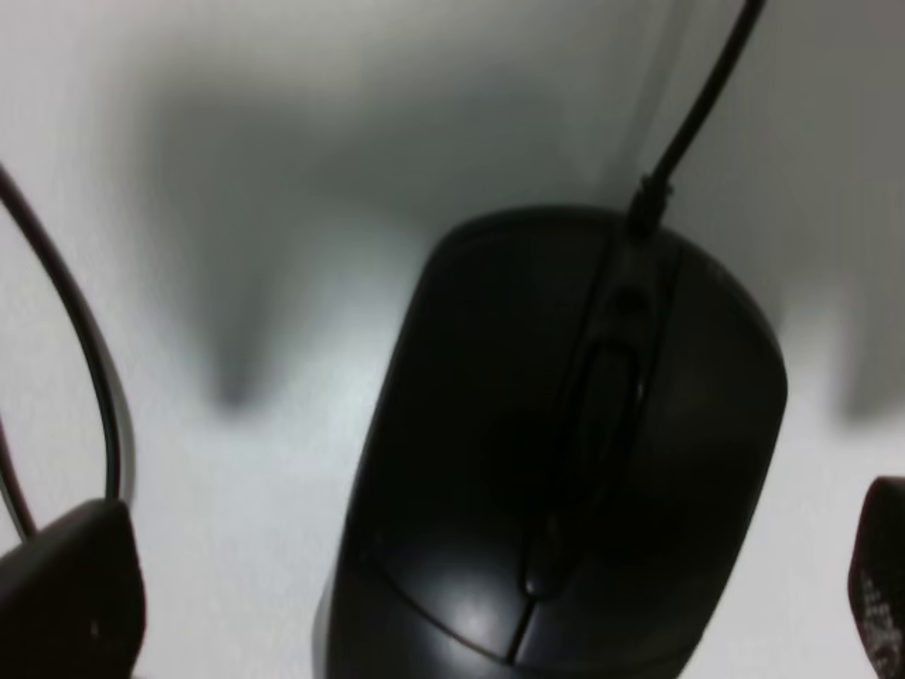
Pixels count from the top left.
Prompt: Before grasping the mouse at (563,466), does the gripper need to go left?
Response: No

